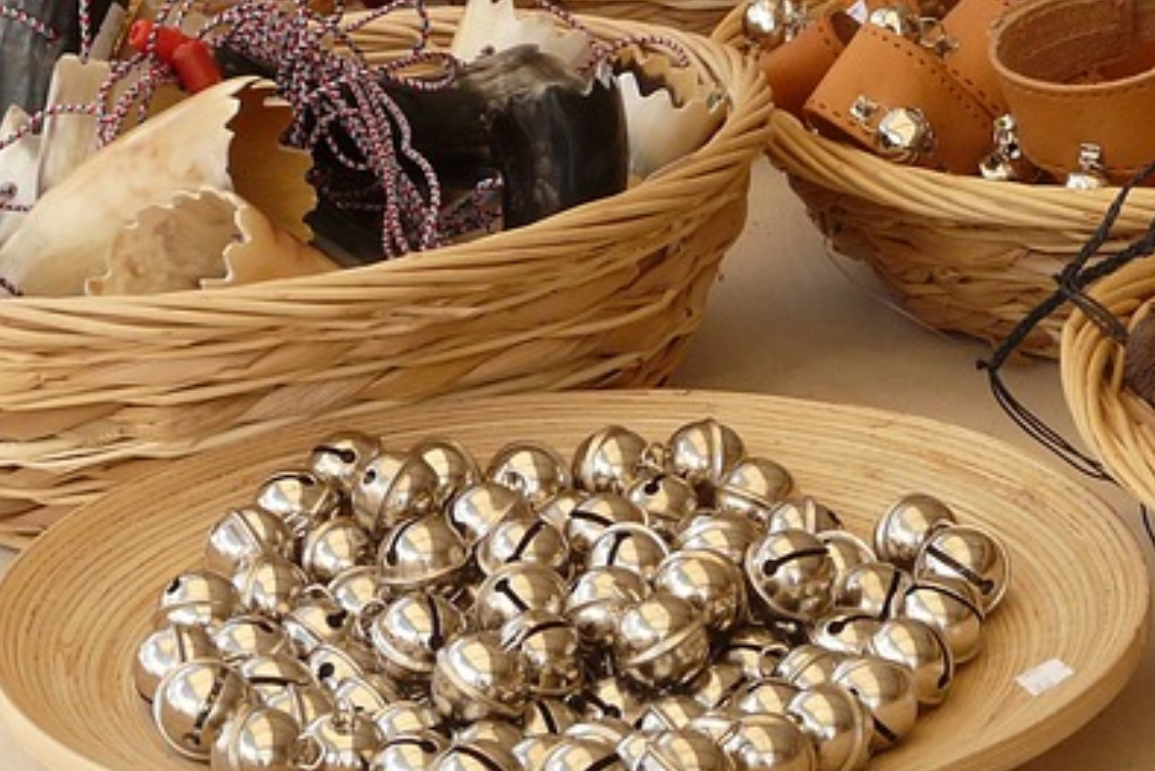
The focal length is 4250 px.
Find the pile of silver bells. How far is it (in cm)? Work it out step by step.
Pixel: (558, 631)
Edges: (136, 655), (998, 608)
Size in pixels = sqrt((998 - 136)^2 + (655 - 608)^2) = 863 px
True size: about 22.3 cm
Depth = focal length * true size / size in pixels = 4250 * 22.3 / 863 = 109.8 cm
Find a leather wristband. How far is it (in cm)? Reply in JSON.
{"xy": [1127, 63], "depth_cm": 140.5}
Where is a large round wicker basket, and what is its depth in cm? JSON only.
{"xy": [203, 353], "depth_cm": 117.4}
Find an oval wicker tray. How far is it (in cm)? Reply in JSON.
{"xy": [819, 444], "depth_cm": 121.1}
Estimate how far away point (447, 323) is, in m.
1.211
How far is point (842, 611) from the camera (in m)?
1.125
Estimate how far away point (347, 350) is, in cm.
119.5
